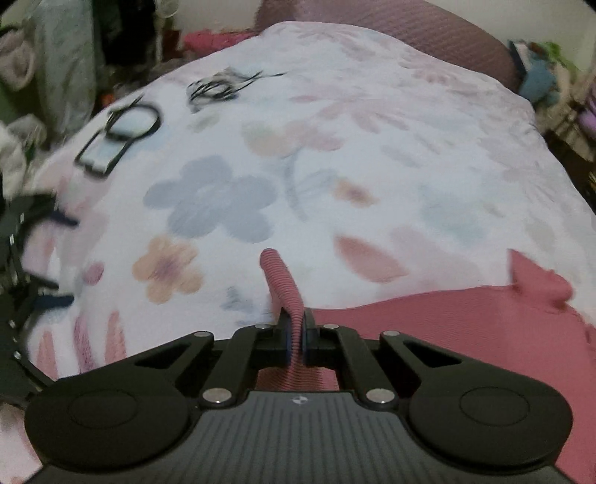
viewer distance to the surface at column 373, row 97 (cm) = 73.3
foreground pick, the surface at column 365, row 39 vs the surface at column 343, row 210 = surface at column 343, row 210
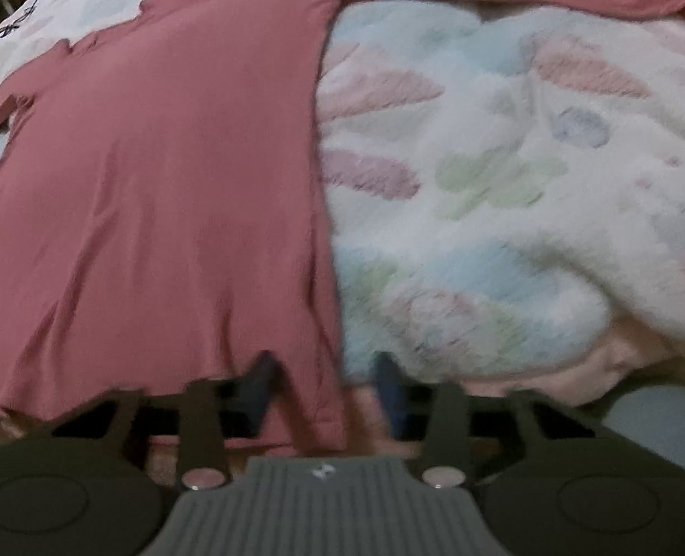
viewer distance to the surface at column 284, row 133 (cm) = 22.8
foreground pick, the surface at column 542, row 218 vs the surface at column 88, row 39 = surface at column 542, row 218
